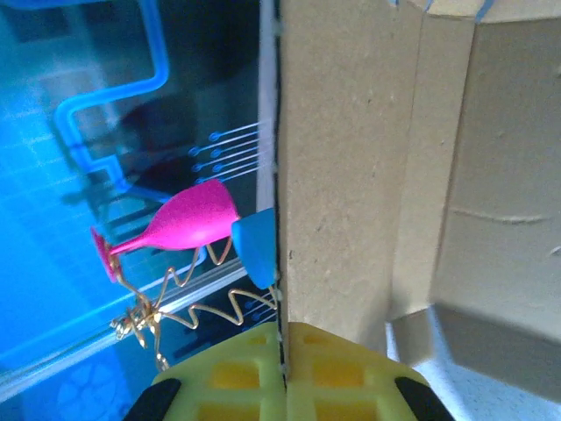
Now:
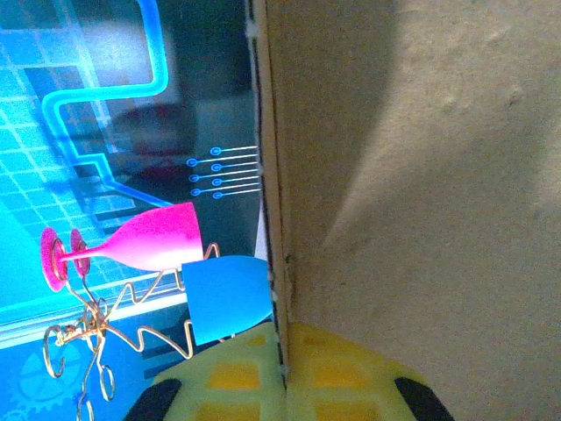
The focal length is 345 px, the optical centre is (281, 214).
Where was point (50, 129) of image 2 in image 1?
[63, 139]
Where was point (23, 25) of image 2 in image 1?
[38, 37]
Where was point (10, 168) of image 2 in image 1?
[28, 186]
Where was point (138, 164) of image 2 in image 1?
[145, 161]
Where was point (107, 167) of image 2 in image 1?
[118, 170]
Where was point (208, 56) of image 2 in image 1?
[201, 44]
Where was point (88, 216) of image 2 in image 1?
[102, 225]
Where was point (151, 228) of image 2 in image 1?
[186, 207]
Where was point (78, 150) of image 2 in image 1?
[91, 156]
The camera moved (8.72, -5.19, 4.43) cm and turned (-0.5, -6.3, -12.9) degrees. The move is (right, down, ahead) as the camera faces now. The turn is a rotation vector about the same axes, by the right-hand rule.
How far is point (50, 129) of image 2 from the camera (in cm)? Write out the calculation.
In image 1: (63, 139)
Lens distortion: small
Corrected for the turn = (63, 139) rotated by (0.5, 6.3, 12.9) degrees = (133, 100)
Shift in x = 133 - 50 = 83 px
Pixels from centre = 133 - 281 = -148 px
Depth = (focal length × move right - pixels from centre × move ahead) / shift = (345 × 8.72 - (-148) × 4.43) / 83 = (3008.4 - (-655.64)) / 83 = 3664.04 / 83 = 44.1 cm
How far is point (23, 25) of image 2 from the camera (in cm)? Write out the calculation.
In image 1: (38, 37)
Lens distortion: small
Corrected for the turn = (38, 37) rotated by (0.5, 6.3, 12.9) degrees = (132, 1)
Shift in x = 132 - 23 = 109 px
Pixels from centre = 132 - 281 = -149 px
Depth = (focal length × move right - pixels from centre × move ahead) / shift = (345 × 8.72 - (-149) × 4.43) / 109 = (3008.4 - (-660.07)) / 109 = 3668.47 / 109 = 33.7 cm
